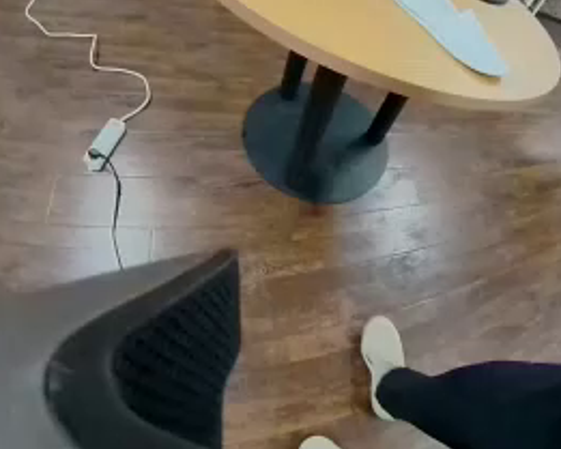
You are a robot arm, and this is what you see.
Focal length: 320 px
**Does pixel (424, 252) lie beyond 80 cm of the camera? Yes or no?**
yes

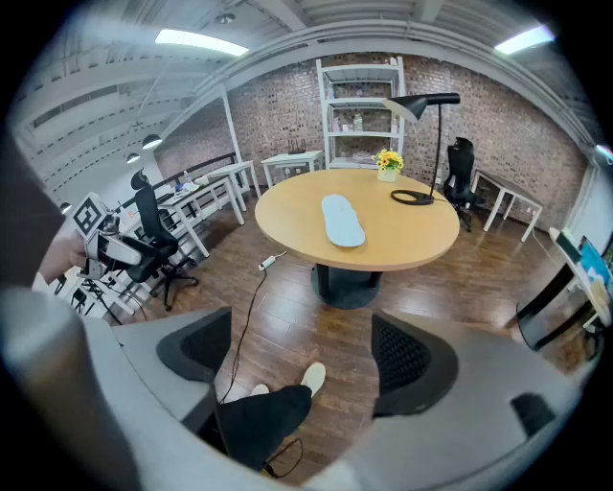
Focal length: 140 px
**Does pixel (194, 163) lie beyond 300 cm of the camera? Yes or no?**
yes

